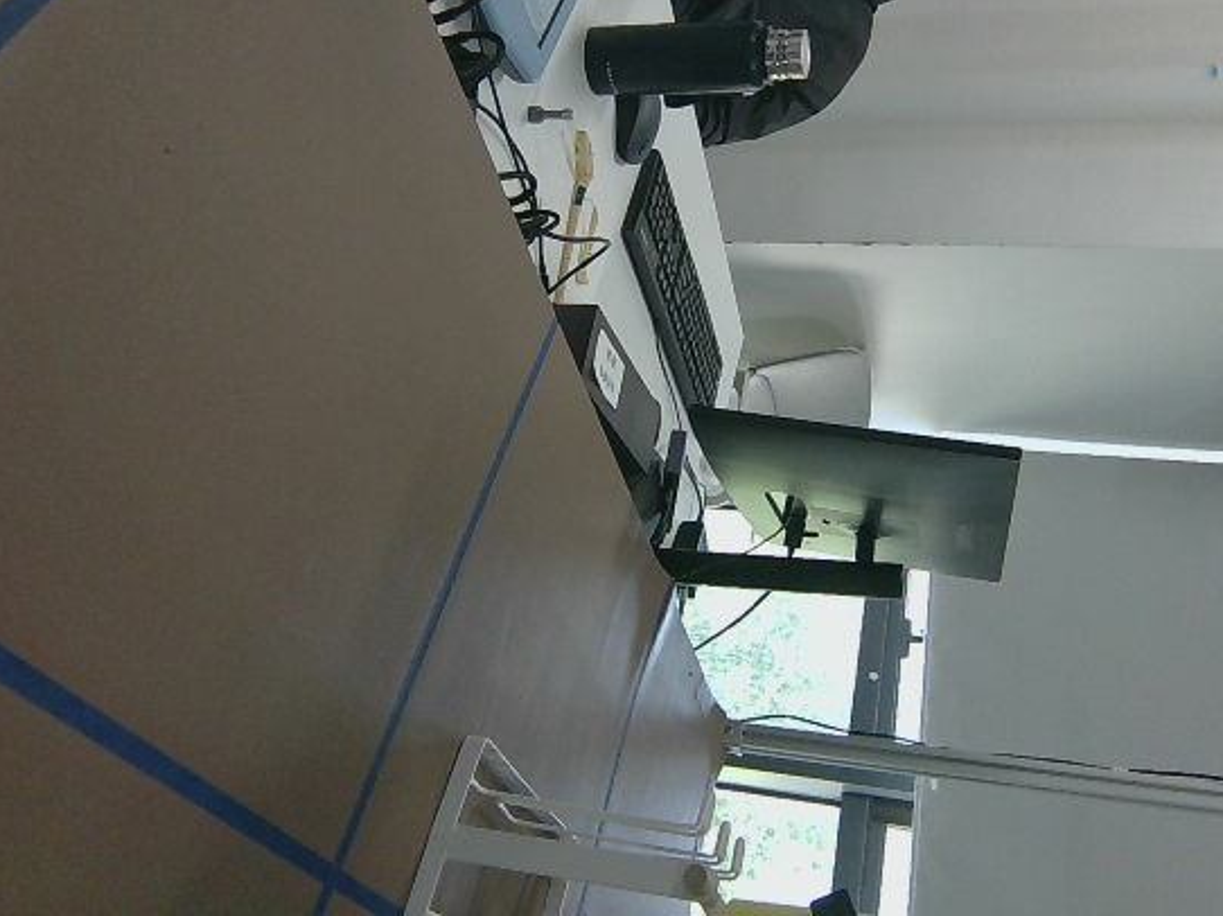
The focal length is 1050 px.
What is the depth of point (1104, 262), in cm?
226.2
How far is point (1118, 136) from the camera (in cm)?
237.7
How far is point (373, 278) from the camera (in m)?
0.551
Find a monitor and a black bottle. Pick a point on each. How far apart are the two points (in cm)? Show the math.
Monitor: at (887, 497), depth ≈ 110.4 cm
Black bottle: at (707, 57), depth ≈ 104.9 cm
Gap across the image ≈ 48.5 cm
Depth gap = 110.4 - 104.9 = 5.5 cm
Total distance = sqrt(gap across the image^2 + depth gap^2) = sqrt(48.5^2 + 5.5^2) = 48.8 cm
